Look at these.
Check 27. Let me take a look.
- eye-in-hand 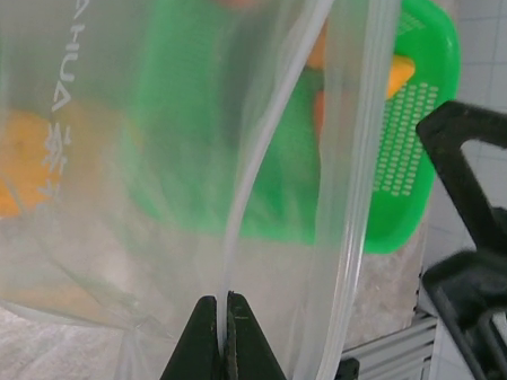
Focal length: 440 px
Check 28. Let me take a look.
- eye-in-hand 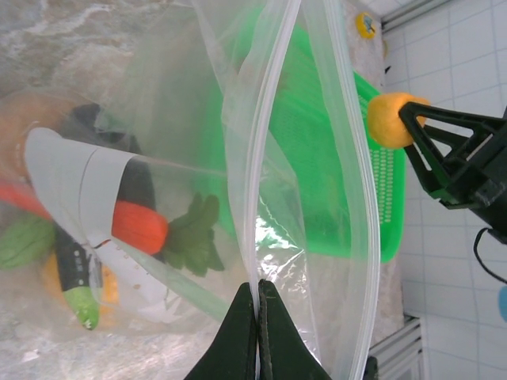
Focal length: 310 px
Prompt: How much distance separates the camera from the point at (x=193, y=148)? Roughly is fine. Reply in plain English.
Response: Approximately 365 millimeters.

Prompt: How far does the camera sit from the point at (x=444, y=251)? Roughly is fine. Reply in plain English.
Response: Close to 696 millimeters.

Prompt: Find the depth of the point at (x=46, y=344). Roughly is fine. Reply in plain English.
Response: That's 272 millimeters.

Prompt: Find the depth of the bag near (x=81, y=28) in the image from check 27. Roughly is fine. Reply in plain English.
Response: Close to 322 millimeters.

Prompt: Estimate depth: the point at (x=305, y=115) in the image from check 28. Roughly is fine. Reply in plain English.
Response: I'd say 498 millimeters.

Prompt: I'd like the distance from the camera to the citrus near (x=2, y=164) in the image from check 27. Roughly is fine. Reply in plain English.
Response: Roughly 304 millimeters.

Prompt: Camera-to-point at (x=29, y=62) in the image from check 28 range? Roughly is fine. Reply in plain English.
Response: Depth: 280 millimeters.

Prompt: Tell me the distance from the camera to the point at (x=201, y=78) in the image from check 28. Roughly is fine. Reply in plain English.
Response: 385 millimeters from the camera.

